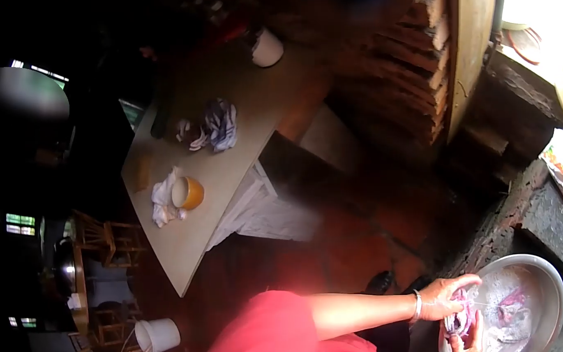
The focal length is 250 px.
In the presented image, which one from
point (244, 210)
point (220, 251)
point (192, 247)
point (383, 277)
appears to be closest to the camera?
point (192, 247)

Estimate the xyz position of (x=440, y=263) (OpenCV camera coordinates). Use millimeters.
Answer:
(711, 388, 927)

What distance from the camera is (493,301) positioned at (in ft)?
1.259

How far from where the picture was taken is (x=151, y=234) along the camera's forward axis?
78.8 cm

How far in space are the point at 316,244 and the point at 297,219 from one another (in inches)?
8.02

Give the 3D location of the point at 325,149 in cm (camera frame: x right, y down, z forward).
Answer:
(15.0, -9.3, 86.3)

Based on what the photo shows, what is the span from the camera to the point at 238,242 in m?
1.473

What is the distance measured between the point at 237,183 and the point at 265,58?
1.065 ft

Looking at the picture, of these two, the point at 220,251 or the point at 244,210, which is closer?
the point at 244,210

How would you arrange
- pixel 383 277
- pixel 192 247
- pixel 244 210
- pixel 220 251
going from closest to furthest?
pixel 192 247
pixel 244 210
pixel 383 277
pixel 220 251

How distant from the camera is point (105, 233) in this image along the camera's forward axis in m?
1.638

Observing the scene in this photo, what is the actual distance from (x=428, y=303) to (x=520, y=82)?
1.875 feet

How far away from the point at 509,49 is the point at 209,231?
0.898m

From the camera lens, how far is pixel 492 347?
0.343 metres

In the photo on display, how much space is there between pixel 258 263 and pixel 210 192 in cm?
85.6

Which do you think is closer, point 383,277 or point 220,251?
point 383,277

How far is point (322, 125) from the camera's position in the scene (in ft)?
2.580

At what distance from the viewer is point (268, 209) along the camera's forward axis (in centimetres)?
87.6

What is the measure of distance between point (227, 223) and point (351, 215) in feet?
1.977

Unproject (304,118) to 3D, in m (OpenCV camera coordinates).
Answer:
(0.063, -0.164, 0.712)

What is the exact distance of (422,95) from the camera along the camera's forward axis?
420 mm

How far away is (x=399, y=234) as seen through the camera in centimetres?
101.1
